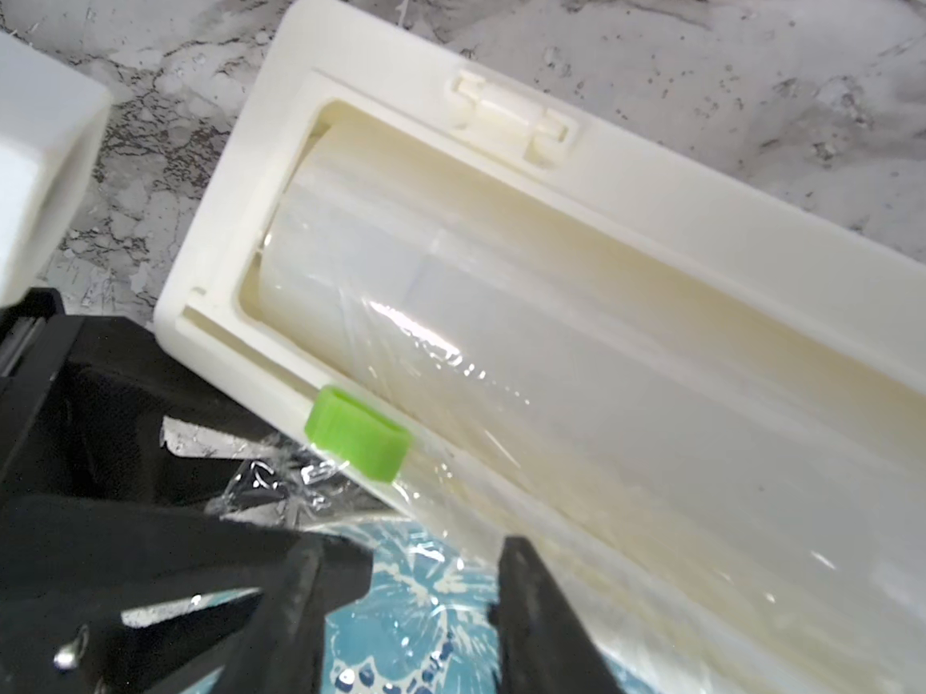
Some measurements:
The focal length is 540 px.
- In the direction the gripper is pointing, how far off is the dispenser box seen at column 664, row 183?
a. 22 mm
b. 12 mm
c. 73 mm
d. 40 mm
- d. 40 mm
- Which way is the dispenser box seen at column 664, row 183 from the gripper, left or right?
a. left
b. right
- b. right
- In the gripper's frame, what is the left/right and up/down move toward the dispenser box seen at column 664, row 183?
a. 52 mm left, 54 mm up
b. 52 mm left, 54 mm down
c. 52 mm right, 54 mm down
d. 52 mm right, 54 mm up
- d. 52 mm right, 54 mm up
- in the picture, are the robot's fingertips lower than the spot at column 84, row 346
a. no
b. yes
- b. yes
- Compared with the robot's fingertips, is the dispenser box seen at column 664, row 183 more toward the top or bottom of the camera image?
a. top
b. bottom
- a. top
